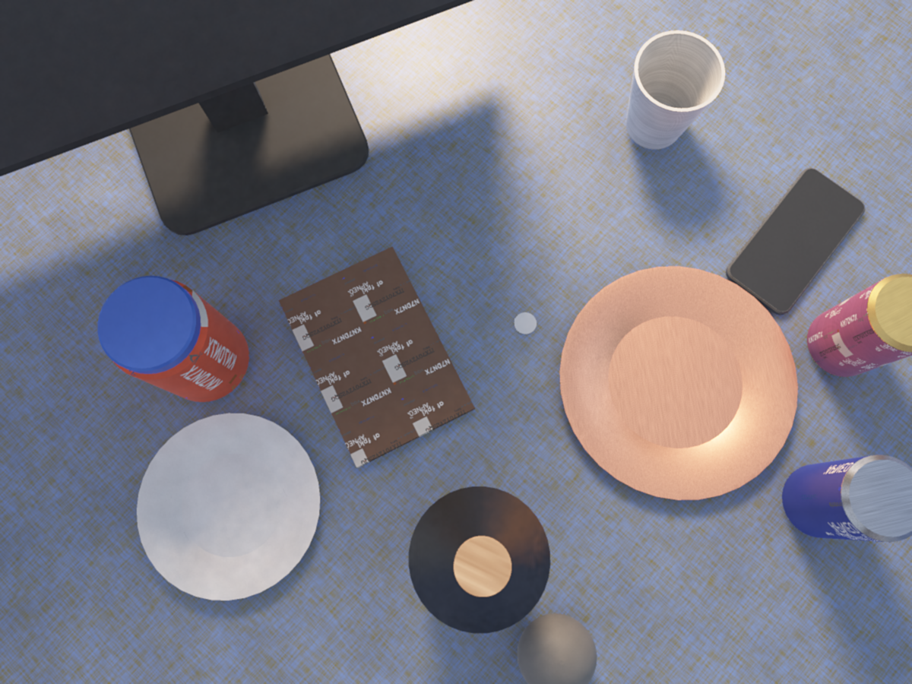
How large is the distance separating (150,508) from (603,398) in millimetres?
427

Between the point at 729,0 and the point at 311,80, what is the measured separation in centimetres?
45.3

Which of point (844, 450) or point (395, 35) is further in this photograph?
point (395, 35)

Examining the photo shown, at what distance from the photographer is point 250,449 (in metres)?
0.718

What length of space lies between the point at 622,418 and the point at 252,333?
36.3cm

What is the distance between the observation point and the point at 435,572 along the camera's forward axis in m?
0.444

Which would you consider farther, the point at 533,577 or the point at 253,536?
the point at 253,536

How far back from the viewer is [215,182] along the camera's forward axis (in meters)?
0.774

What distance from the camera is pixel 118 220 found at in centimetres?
77.6

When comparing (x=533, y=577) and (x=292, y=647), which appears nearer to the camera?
(x=533, y=577)

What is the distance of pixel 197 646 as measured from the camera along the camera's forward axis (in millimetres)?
687

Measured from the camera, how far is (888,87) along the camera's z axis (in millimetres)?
802

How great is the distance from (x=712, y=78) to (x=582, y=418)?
0.338m

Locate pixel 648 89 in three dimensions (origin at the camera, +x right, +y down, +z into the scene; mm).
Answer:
(194, -255, 780)

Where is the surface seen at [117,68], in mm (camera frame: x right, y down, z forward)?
(-276, -223, 629)

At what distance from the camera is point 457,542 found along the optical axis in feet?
1.416

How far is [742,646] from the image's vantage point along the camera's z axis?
68.3cm
